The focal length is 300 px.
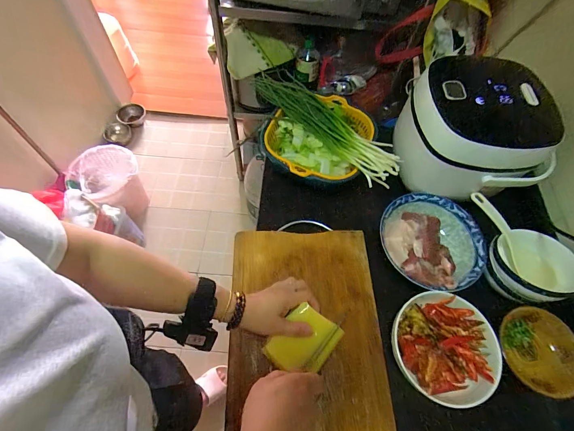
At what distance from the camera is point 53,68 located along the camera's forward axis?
1.439 meters

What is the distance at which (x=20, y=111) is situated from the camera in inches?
58.61

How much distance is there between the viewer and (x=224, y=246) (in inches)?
53.32

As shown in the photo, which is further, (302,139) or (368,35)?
(368,35)

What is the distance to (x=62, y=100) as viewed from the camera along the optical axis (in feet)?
5.012

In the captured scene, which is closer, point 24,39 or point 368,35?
point 368,35

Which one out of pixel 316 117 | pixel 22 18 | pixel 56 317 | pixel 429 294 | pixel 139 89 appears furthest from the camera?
pixel 139 89

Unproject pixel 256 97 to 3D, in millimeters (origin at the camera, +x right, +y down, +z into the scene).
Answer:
(-105, -404, 1036)

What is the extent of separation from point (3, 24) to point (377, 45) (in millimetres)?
1563

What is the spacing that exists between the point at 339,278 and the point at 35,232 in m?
0.413

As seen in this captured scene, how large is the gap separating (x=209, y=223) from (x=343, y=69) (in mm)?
853

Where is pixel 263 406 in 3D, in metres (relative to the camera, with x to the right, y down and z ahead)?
(-0.021, 0.171, 0.270)

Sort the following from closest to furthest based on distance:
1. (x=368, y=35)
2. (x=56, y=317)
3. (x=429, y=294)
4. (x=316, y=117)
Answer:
(x=56, y=317), (x=429, y=294), (x=316, y=117), (x=368, y=35)

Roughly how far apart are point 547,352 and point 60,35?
1.956 m

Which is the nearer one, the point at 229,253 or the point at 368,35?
the point at 368,35

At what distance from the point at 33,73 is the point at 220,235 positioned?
3.895ft

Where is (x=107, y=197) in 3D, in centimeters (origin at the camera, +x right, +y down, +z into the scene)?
(-69.5, -6.8, 116.8)

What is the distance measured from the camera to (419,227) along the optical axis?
543mm

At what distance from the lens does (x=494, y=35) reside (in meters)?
0.734

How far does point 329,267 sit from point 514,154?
13.12 inches

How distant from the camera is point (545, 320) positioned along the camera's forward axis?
480 mm

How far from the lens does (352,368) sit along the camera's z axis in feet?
1.508

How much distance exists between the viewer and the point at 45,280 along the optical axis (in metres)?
0.216
